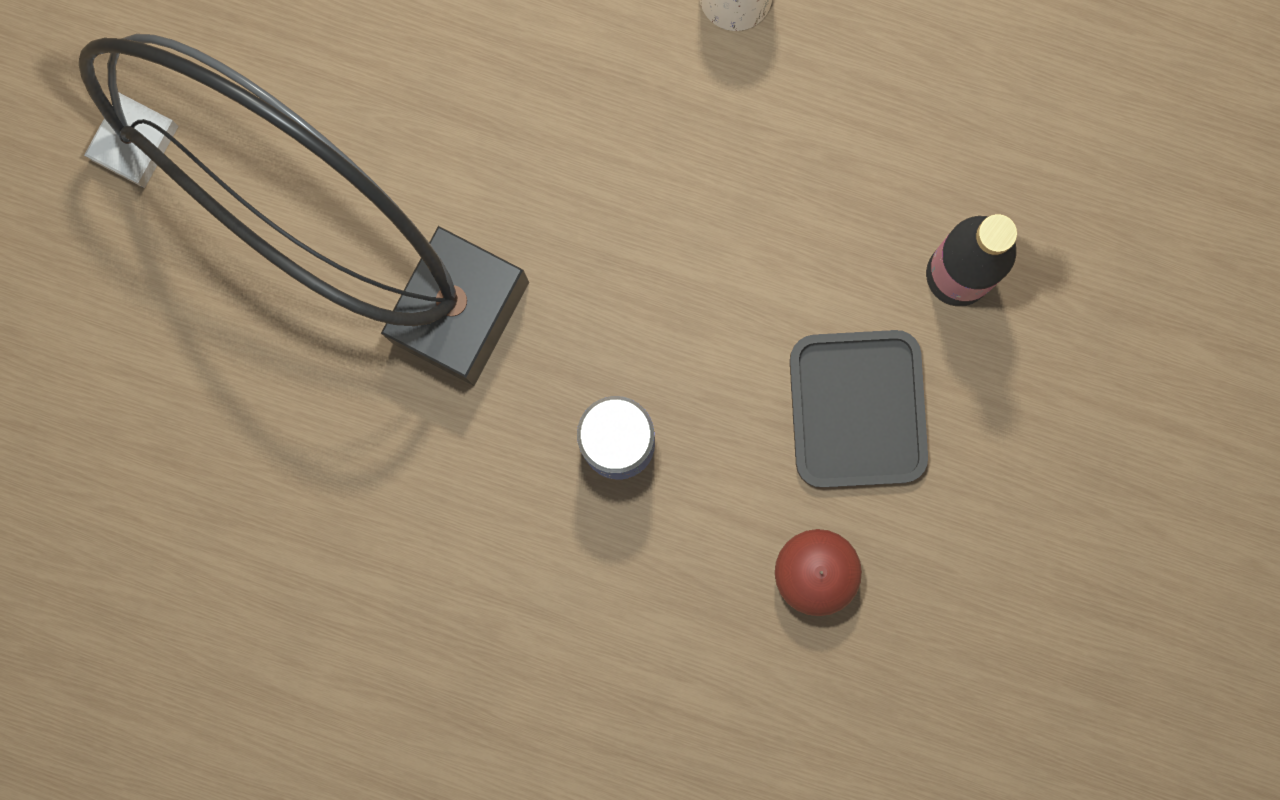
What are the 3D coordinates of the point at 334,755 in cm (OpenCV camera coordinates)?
(-27.4, 31.9, 191.6)

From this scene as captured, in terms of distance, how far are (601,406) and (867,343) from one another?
0.274 meters

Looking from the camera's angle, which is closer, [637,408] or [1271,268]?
[637,408]

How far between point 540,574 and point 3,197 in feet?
1.980

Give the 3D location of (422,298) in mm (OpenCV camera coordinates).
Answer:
(-184, -86, 1805)

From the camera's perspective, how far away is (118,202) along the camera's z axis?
1961 mm

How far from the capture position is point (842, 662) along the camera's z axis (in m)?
1.917

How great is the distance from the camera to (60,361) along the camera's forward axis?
6.395 feet

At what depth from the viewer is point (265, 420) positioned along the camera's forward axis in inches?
76.46

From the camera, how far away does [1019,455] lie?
76.02 inches

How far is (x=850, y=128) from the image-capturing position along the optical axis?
1958 mm

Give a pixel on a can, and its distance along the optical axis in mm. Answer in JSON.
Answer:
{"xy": [616, 437], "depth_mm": 1815}

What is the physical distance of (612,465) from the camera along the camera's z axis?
1.813m

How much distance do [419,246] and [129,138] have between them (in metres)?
0.299

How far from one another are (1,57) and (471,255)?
0.493m

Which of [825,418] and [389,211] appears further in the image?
[825,418]

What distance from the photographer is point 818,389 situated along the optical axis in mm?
1935

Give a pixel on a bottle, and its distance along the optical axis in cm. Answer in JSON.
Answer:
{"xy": [972, 259], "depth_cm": 177.3}
